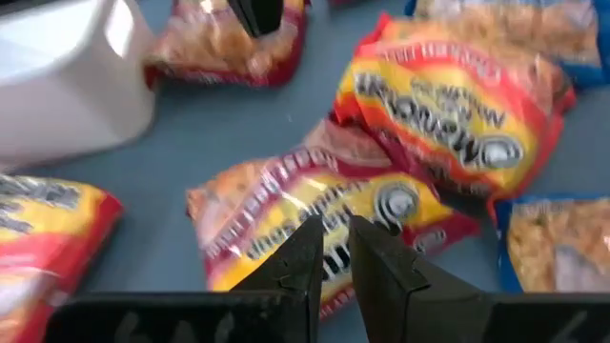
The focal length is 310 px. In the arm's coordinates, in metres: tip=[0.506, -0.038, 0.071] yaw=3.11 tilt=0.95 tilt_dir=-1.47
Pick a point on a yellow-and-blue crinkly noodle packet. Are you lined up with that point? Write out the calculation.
Yellow-and-blue crinkly noodle packet: pixel (559, 28)
Where the gripper would land if lowered straight down: (342, 251)
Offset right in the image ≈ 0.147 m
Offset up in the image ≈ 0.141 m
Image right, in the arm's axes = (cos(yaw), sin(yaw)) = (cos(3.11), sin(3.11)) = (-1.000, 0.032)
Image up, in the arm's axes = (-sin(yaw), cos(yaw)) = (-0.032, -1.000)
Move = offset right · image right + offset up · image up = 0.147 · (-1.000, 0.032) + 0.141 · (-0.032, -1.000) = (-0.152, -0.136) m
Goal = tip + move = (0.506, -0.038) + (-0.152, -0.136) = (0.354, -0.174) m
Distance to move = √((-0.152)² + (-0.136)²) = 0.204 m
Lined up (within 0.02 m)? 0.204 ≥ 0.02, so no
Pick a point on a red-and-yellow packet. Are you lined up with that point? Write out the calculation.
Red-and-yellow packet: pixel (443, 89)
Where the gripper would land if lowered straight down: (342, 251)
Offset right in the image ≈ 0.059 m
Offset up in the image ≈ 0.080 m
Image right, in the arm's axes = (cos(yaw), sin(yaw)) = (cos(3.11), sin(3.11)) = (-1.000, 0.032)
Image up, in the arm's axes = (-sin(yaw), cos(yaw)) = (-0.032, -1.000)
Move = offset right · image right + offset up · image up = 0.059 · (-1.000, 0.032) + 0.080 · (-0.032, -1.000) = (-0.062, -0.078) m
Goal = tip + move = (0.506, -0.038) + (-0.062, -0.078) = (0.444, -0.116) m
Distance to move = √((-0.062)² + (-0.078)²) = 0.100 m
Lined up (within 0.02 m)? 0.100 ≥ 0.02, so no
